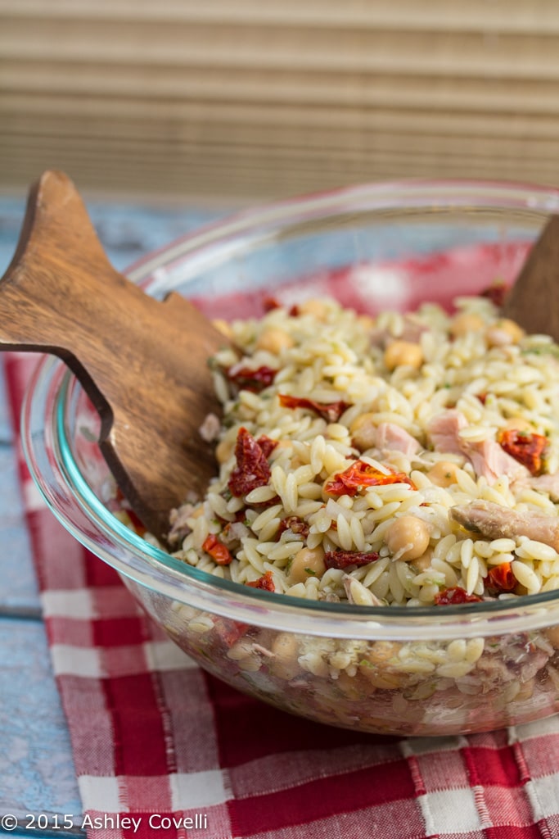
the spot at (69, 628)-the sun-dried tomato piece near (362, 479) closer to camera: the sun-dried tomato piece near (362, 479)
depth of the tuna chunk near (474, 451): 37.5 cm
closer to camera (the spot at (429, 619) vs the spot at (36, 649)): the spot at (429, 619)
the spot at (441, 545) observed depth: 34.4 cm
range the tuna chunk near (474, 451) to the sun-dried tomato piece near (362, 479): 3.7 cm
